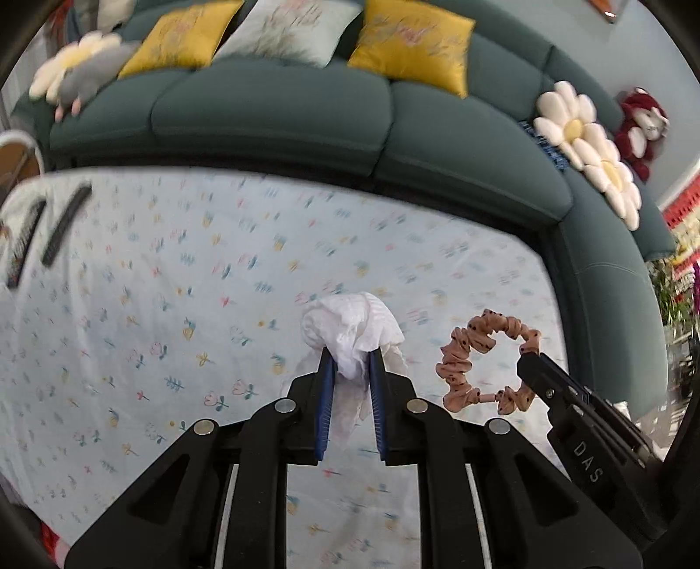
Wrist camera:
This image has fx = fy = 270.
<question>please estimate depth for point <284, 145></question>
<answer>62.6 centimetres</answer>
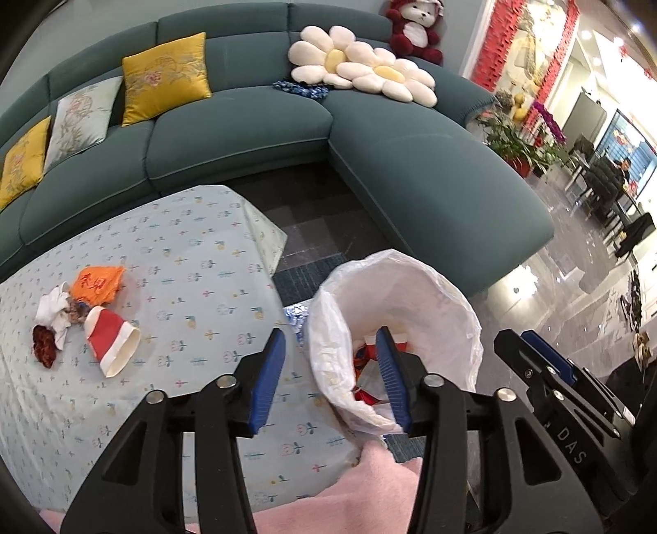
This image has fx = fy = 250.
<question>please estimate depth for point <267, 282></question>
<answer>36.0 centimetres</answer>
